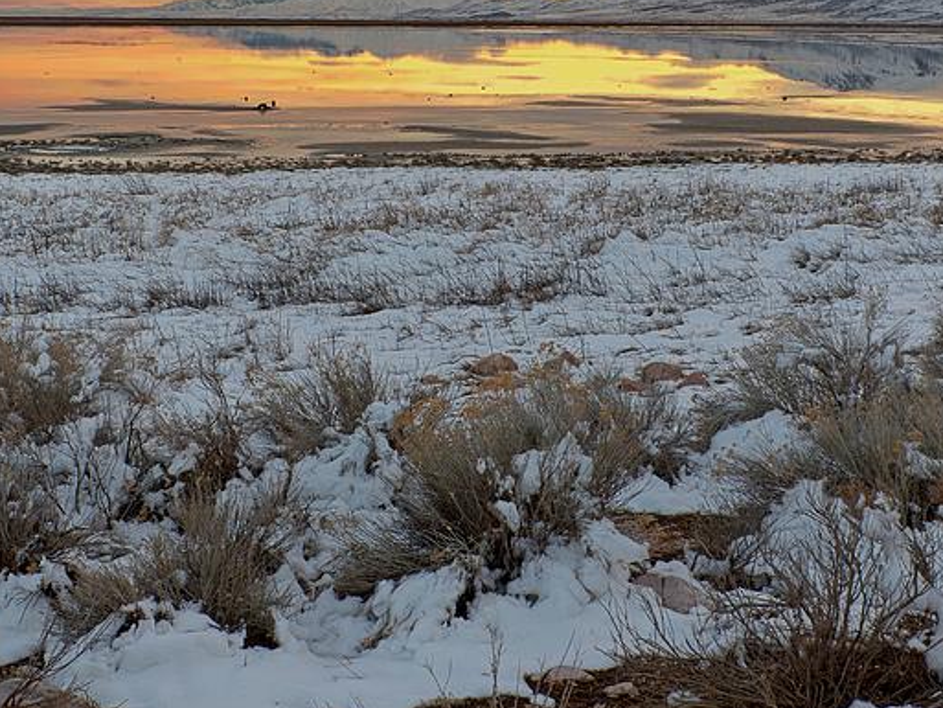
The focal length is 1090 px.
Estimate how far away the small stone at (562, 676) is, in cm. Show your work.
Endpoints: (538, 677), (592, 673)
Physical size ≈ 16.6 cm
Size in the image = √((592 − 538)² + (677 − 673)²) = 54 px
Distance from the camera = focal length × physical size / size in the image = 1090 × 16.6 / 54 = 335.1 cm
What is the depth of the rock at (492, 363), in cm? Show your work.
Endpoints: (465, 370), (515, 360)
Physical size ≈ 31.7 cm
Size in the image = √((515 − 465)² + (370 − 360)²) = 51 px
Distance from the camera = focal length × physical size / size in the image = 1090 × 31.7 / 51 = 677.5 cm
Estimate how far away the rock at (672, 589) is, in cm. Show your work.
Endpoints: (633, 578), (702, 602)
Physical size ≈ 25.5 cm
Size in the image = √((702 − 633)² + (602 − 578)²) = 73 px
Distance from the camera = focal length × physical size / size in the image = 1090 × 25.5 / 73 = 380.8 cm
